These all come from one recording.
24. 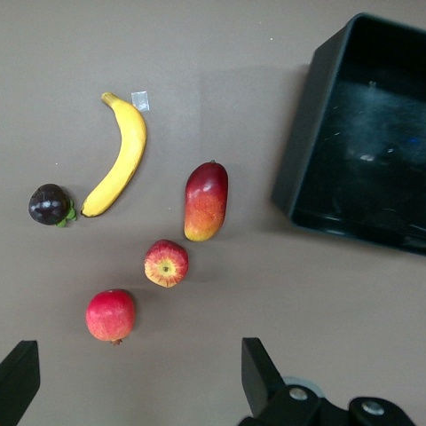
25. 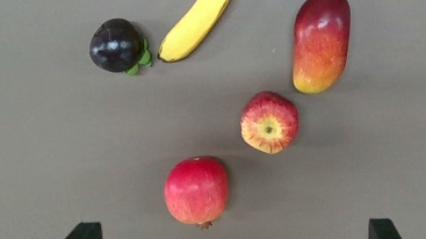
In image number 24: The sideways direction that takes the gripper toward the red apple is right.
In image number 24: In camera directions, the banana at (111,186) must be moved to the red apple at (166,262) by 8 centimeters to the right, 11 centimeters down and 1 centimeter back.
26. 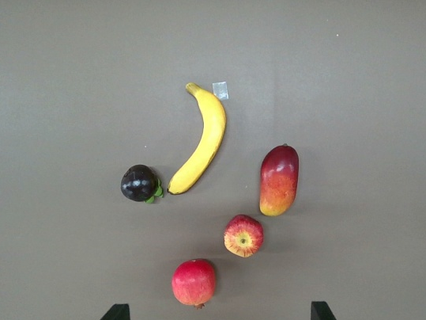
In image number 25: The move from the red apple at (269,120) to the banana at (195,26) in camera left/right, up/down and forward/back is 9 centimeters to the left, 11 centimeters up and 1 centimeter forward.
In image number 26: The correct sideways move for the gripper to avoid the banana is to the right.
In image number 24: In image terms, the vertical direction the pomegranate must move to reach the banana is up.
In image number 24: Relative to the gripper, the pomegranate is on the left.
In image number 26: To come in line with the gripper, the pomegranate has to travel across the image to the right.
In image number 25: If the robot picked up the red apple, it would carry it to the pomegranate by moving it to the left in the frame.
